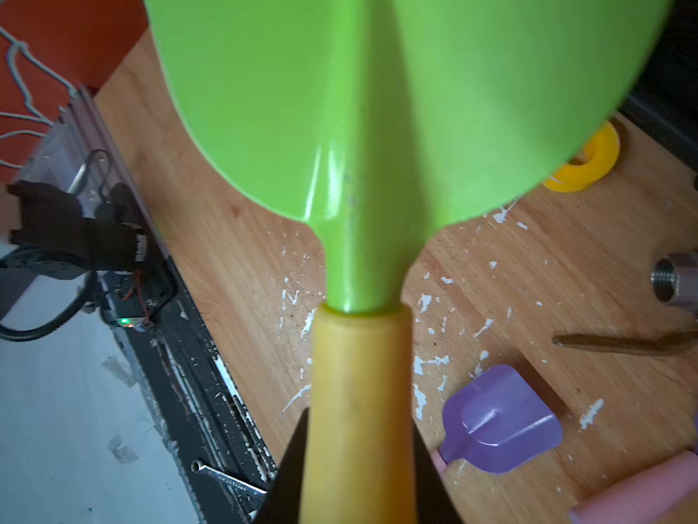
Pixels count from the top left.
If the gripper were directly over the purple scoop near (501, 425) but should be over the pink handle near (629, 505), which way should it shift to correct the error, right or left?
right
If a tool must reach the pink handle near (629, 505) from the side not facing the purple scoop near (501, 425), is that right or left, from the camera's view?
right
